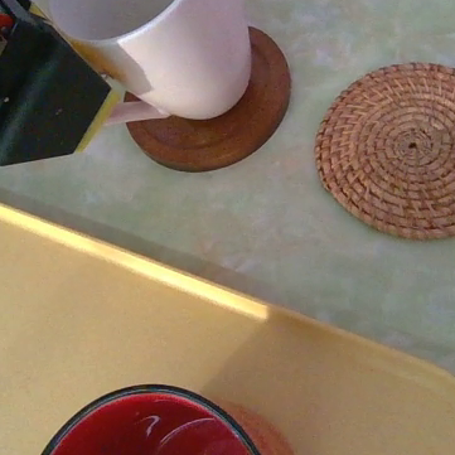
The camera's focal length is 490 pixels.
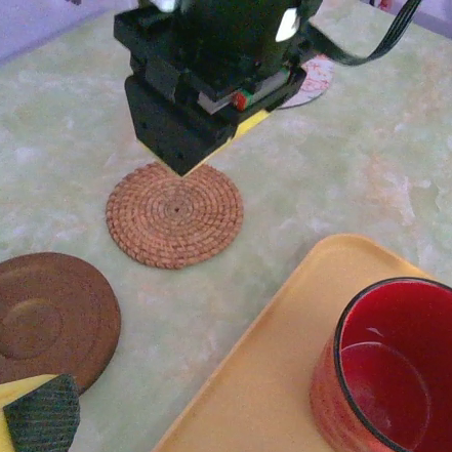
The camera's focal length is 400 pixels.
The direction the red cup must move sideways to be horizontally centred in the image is left.
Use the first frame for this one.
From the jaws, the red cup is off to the left as seen in the photo.
